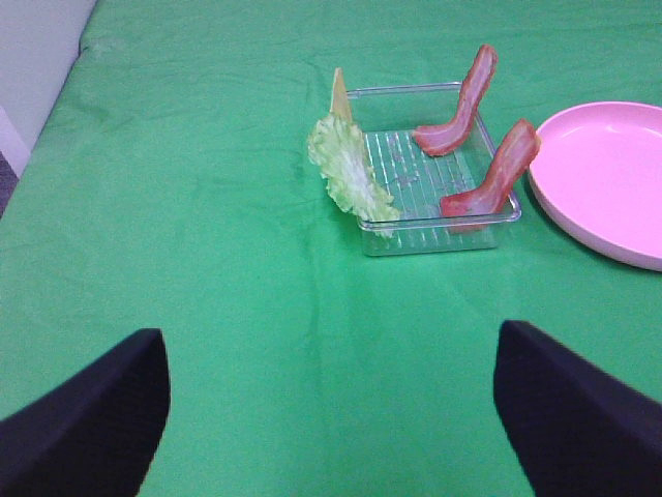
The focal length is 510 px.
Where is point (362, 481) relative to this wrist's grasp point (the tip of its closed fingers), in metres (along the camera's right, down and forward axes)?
(0.022, 0.133, 0.210)

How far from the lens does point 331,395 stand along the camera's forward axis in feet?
1.21

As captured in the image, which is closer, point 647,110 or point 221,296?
point 221,296

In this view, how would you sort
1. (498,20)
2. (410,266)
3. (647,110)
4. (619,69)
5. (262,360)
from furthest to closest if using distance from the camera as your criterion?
(498,20) → (619,69) → (647,110) → (410,266) → (262,360)

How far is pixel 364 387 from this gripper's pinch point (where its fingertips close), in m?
0.27

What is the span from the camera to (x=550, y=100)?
59.4 cm

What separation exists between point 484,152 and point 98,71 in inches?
19.07

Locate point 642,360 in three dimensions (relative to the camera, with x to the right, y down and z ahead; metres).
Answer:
(0.233, 0.100, 0.382)

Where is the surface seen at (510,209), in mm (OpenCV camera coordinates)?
(153, -14, 431)

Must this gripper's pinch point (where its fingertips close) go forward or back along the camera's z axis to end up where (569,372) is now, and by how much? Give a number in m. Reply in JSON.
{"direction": "back", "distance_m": 0.028}

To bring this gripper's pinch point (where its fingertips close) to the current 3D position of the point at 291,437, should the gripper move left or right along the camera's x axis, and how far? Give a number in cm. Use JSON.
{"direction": "left", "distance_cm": 2.6}

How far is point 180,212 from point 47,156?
6.97 inches

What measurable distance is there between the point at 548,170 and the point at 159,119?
1.384ft

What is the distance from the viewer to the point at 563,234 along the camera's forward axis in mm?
462

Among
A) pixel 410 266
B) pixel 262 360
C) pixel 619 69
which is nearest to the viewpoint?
pixel 262 360

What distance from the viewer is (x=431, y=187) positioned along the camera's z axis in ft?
1.65

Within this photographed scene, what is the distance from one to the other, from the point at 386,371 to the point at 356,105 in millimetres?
288

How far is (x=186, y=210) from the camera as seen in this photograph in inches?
19.29

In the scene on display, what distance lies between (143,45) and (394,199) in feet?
1.41

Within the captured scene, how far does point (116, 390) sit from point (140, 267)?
0.38m

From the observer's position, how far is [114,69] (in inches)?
25.72

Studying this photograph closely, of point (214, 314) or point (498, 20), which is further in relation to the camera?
point (498, 20)

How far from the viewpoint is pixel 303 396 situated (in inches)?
14.49

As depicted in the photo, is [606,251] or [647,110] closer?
[606,251]

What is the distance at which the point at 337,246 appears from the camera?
0.46m

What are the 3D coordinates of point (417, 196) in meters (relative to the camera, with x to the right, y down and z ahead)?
(0.086, -0.029, 0.497)

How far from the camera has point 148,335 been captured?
0.11m
